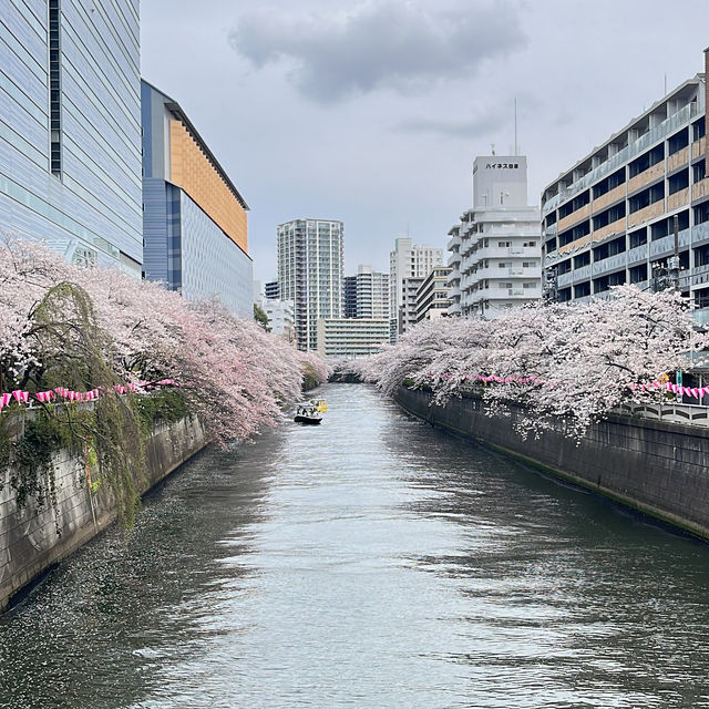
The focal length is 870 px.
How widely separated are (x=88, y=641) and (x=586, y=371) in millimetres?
22908

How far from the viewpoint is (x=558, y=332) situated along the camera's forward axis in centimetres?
4334

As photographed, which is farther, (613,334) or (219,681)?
(613,334)

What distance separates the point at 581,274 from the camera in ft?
246

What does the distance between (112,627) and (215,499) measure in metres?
16.4

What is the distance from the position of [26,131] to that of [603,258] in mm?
45920

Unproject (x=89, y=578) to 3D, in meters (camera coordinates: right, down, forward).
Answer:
(-7.06, 5.97, 23.22)

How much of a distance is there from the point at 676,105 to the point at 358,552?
1711 inches

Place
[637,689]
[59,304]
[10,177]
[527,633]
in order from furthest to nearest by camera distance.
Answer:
[10,177] → [59,304] → [527,633] → [637,689]

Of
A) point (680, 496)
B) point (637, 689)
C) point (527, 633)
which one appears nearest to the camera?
point (637, 689)

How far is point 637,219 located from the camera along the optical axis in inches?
2445

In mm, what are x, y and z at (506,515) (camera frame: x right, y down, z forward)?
(5590, 5915, 32031)

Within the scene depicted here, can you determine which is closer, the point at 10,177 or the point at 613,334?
the point at 613,334

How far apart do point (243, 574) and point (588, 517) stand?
13.5 m

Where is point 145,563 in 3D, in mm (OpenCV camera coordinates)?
(-6000, 6000, 25078)

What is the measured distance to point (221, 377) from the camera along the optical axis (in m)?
43.8

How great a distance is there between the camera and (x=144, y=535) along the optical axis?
28688 millimetres

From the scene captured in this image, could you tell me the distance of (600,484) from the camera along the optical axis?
117 feet

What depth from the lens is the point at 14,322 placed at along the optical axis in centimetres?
2384

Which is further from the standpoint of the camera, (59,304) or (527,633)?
(59,304)

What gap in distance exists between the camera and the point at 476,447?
57062mm

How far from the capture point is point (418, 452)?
53281 millimetres

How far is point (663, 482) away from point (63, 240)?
57.4m
